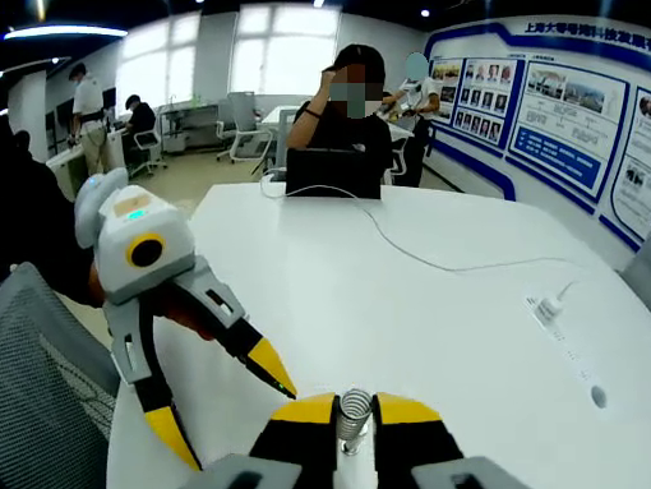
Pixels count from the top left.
**Question:** How much more remote from the camera is the surface at [455, 181] than the surface at [175, 388]? (Unit: feet) A rough figure will do. Just the number.
**Answer:** 10

**Question:** How much more remote from the camera is the surface at [230, 142] than the surface at [153, 184]? (Unit: feet) A rough figure will do. Just the number.
**Answer:** 3

**Question:** How much more remote from the camera is the surface at [289, 70] than the surface at [466, 261]? (Unit: feet) A rough figure will do. Just the number.
**Answer:** 11

**Question:** Could you estimate how far the surface at [267, 301] is from the camera? (Unit: feet) A rough figure will do. Just the number.
**Answer:** 1

**Question:** Measure the straight-line distance from the surface at [153, 184] to the surface at [455, 181]. (Unit: feet) A rough figure will do. Just the number.
**Answer:** 13

**Question:** What's the spatial distance between the surface at [175, 388] and the surface at [230, 142]? (Unit: feet) A rough figure will do. Just the number.
**Answer:** 14

